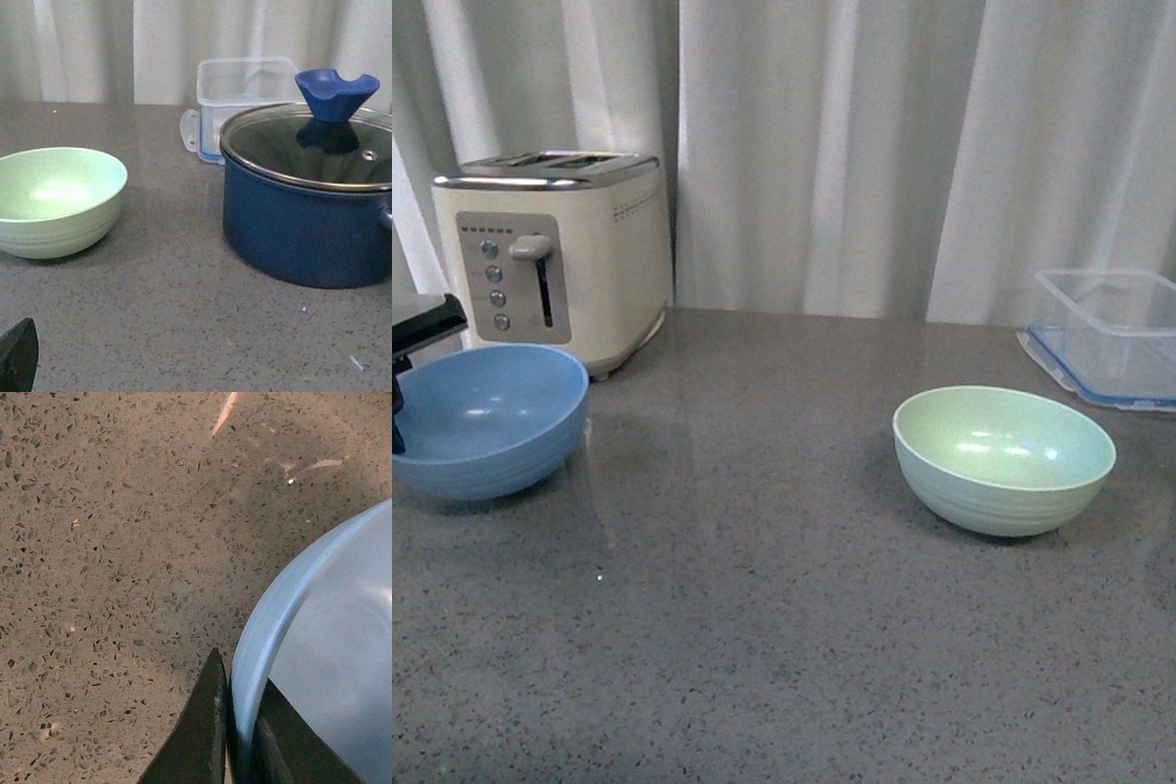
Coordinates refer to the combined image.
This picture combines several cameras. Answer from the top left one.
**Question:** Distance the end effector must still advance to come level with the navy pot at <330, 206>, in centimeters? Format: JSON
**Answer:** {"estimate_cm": 20.6}

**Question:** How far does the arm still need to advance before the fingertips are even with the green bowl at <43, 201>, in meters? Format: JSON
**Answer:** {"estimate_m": 0.322}

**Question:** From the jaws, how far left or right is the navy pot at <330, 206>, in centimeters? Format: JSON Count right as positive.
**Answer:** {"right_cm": 8.8}

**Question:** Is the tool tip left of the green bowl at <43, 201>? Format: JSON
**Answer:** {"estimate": false}

